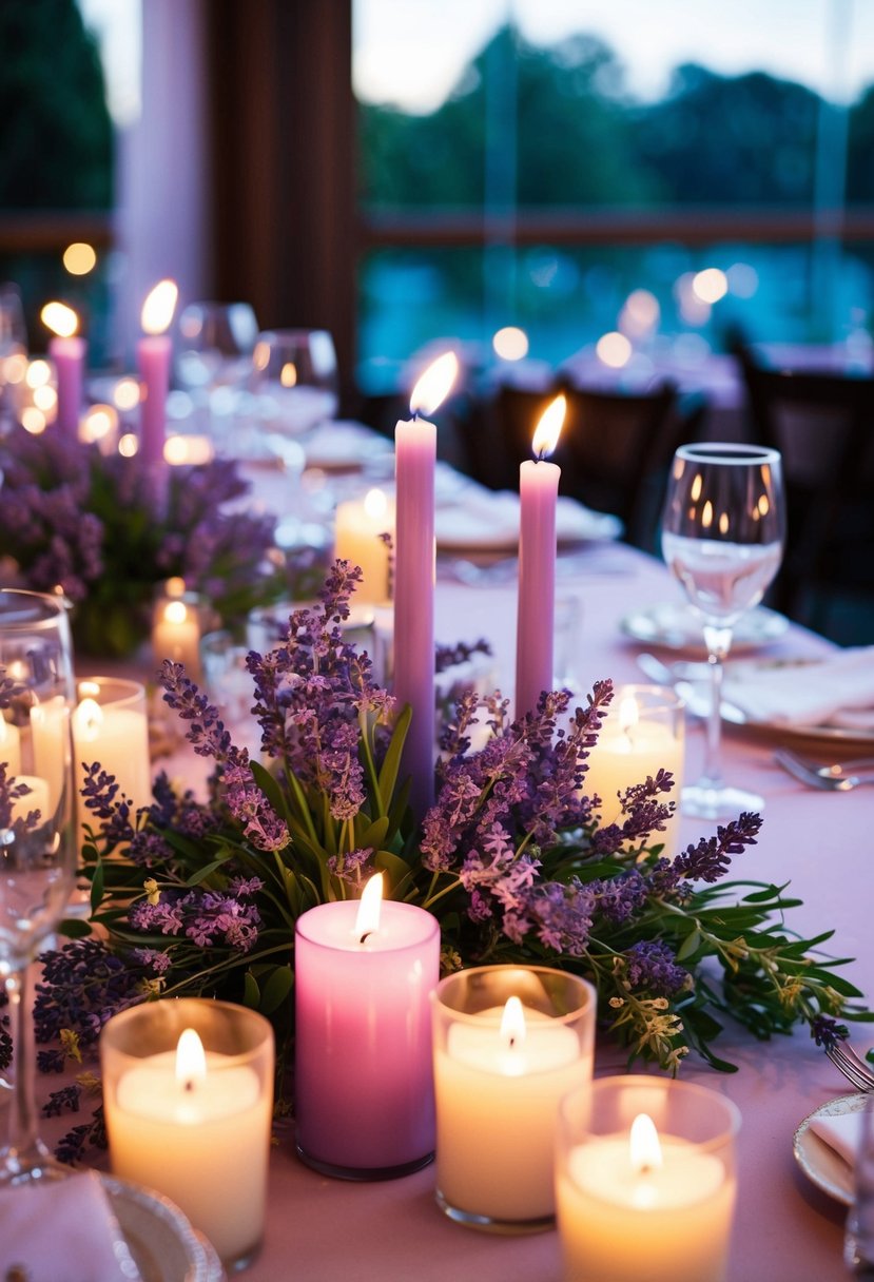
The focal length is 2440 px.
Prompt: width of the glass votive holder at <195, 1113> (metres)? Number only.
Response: 0.062

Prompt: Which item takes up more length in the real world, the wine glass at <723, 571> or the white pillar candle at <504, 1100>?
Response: wine glass

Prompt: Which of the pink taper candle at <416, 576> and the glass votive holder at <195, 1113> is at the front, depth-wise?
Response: glass votive holder

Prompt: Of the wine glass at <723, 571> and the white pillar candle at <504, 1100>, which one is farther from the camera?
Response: wine glass

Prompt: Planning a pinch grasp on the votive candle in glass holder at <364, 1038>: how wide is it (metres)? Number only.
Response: 0.052

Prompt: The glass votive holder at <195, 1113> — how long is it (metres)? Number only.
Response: 0.101

